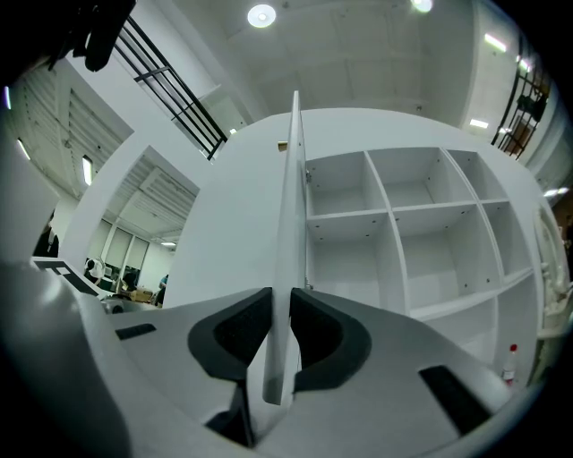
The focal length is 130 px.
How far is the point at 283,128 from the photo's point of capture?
4.677 ft

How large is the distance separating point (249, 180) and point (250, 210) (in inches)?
13.88

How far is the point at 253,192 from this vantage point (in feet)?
3.326

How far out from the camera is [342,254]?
569 mm

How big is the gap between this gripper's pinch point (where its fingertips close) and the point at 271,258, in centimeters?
61.7

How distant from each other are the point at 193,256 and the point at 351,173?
1.234m

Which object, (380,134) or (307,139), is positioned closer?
(380,134)

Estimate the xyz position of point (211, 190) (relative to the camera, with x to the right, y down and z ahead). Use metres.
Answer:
(-0.800, -0.384, 1.336)

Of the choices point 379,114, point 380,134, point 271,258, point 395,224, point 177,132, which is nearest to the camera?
point 395,224

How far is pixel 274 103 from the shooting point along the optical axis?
342.7 cm

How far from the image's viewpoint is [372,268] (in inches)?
19.57

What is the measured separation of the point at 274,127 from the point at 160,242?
252.67 inches

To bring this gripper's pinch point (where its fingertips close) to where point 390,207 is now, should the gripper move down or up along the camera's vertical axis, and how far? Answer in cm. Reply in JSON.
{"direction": "up", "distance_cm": 10.8}

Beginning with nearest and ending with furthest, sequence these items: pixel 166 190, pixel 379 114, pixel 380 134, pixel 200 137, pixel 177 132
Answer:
pixel 380 134
pixel 379 114
pixel 177 132
pixel 200 137
pixel 166 190

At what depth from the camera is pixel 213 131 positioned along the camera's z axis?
1921 millimetres

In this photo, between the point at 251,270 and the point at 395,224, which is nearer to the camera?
the point at 395,224

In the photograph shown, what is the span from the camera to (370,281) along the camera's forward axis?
0.479 meters

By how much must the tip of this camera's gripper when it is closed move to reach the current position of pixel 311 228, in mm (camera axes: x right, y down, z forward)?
(102, -42, 394)

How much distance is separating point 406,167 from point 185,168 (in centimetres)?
197.4

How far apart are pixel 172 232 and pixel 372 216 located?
5167 mm

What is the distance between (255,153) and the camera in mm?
1338

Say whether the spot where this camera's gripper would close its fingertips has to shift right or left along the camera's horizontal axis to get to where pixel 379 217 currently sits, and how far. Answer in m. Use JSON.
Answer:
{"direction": "right", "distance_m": 0.314}

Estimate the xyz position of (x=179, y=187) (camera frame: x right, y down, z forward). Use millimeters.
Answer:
(-1680, -604, 1782)

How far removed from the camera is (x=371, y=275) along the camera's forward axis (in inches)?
19.16

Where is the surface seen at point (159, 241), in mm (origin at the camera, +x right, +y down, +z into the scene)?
(-5401, 710, 4554)

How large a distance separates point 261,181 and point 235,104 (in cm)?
315.6

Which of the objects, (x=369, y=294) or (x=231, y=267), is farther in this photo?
(x=231, y=267)
